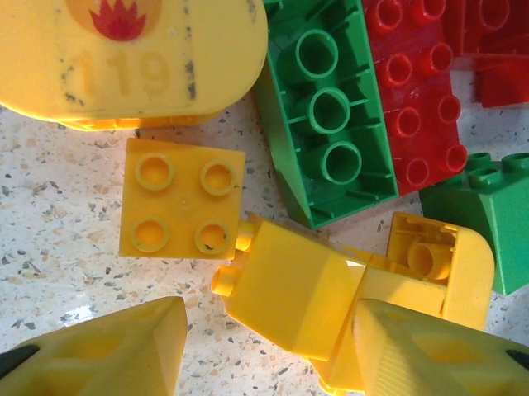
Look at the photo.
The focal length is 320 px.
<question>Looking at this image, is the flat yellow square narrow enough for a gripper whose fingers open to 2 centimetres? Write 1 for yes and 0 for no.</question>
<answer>0</answer>
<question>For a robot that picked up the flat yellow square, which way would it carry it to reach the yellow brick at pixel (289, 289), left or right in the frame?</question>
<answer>right</answer>
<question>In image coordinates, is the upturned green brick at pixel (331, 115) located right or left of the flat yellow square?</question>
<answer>right</answer>
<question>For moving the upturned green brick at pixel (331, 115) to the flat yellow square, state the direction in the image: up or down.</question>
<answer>down</answer>
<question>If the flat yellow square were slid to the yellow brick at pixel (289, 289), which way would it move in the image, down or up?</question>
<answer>down</answer>
